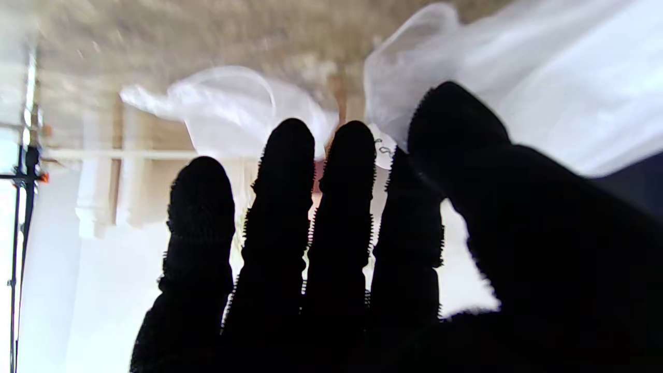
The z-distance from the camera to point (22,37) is 11 centimeters.
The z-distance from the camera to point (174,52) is 12 centimeters.
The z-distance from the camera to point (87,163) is 66 centimeters.
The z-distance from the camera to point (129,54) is 12 centimeters.
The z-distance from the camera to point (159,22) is 10 centimeters.
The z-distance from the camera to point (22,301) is 66 centimeters.
